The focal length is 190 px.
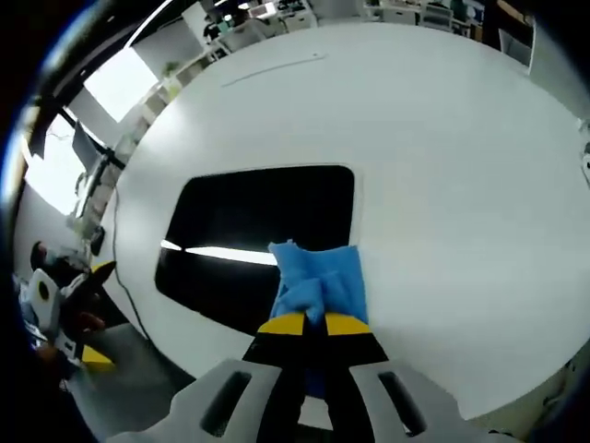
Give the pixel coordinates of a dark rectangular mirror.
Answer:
(250,240)

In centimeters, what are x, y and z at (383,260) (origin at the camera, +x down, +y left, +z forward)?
(2.6, -6.0, 13.7)

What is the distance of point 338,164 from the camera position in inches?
7.09

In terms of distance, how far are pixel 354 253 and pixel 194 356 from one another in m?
0.190

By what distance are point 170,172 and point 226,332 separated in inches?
11.62

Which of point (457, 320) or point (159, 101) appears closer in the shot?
point (457, 320)

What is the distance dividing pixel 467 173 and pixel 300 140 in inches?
7.39

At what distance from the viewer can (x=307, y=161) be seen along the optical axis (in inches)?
7.62

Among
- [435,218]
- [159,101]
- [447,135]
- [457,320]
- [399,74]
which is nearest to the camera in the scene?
[457,320]

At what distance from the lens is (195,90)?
0.502 meters

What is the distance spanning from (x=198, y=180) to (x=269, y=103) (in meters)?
0.167

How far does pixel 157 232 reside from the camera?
0.230 m

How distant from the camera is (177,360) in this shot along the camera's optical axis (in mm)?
146

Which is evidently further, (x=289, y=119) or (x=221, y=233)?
(x=289, y=119)

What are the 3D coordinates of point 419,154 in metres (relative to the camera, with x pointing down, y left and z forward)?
(-0.071, -0.116, 0.161)

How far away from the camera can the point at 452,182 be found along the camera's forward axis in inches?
5.58

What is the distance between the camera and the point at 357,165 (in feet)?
0.573

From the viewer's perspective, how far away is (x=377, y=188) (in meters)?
0.160

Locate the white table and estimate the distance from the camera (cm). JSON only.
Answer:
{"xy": [442, 138], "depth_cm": 16.1}

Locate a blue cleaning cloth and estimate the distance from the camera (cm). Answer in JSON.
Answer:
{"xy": [318, 281], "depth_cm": 10.8}
